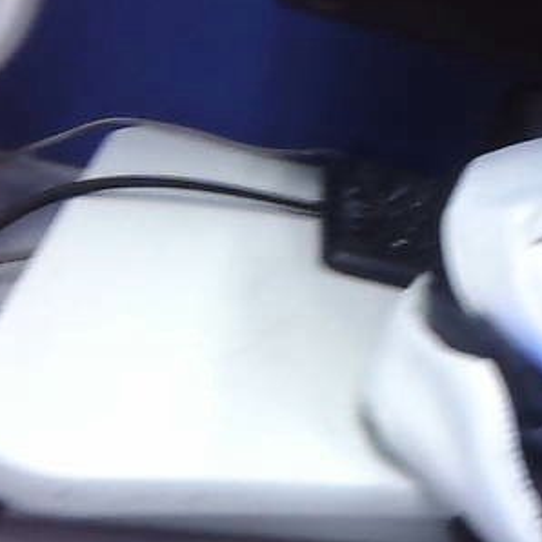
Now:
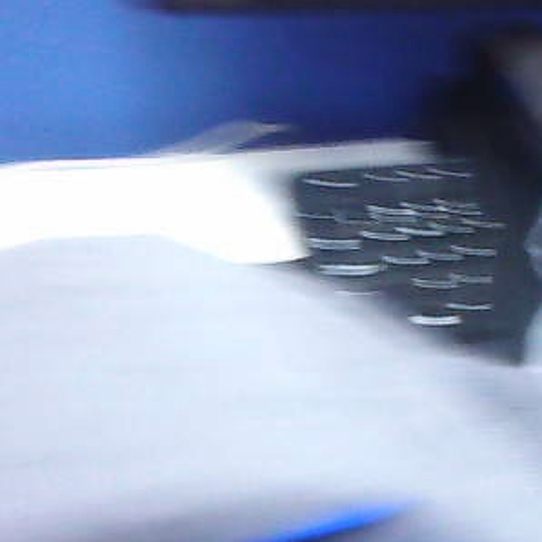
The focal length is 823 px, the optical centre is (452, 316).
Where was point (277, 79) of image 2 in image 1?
[353, 118]
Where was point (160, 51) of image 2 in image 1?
[279, 75]
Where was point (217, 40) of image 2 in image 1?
[319, 78]
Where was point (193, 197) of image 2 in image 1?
[269, 168]
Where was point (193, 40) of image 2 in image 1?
[303, 73]
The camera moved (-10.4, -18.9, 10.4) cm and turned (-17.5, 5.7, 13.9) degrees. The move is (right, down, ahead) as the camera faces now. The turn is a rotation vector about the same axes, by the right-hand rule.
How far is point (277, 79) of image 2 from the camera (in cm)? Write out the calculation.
Same point in image 1: (353, 118)
Lens distortion: small
Without the rotation = (353, 118) rotated by (17.5, -5.7, -13.9) degrees = (165, -137)
Disparity in y = -137 − 79 = -216 px
Pixels from centre = -137 − 316 = -453 px
Depth = (focal length × move down − pixels from centre × move ahead) ÷ disparity = (823 × (-18.9) − (-453) × 10.4) ÷ (-216) = (-15554.7 − (-4711.2)) ÷ (-216) = -10843.5 ÷ (-216) = 50.2 cm
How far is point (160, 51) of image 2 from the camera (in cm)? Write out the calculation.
Same point in image 1: (279, 75)
Lens distortion: small
Without the rotation = (279, 75) rotated by (17.5, -5.7, -13.9) degrees = (62, -174)
Disparity in y = -174 − 51 = -225 px
Pixels from centre = -174 − 316 = -490 px
Depth = (focal length × move down − pixels from centre × move ahead) ÷ disparity = (823 × (-18.9) − (-490) × 10.4) ÷ (-225) = (-15554.7 − (-5096)) ÷ (-225) = -10458.7 ÷ (-225) = 46.5 cm
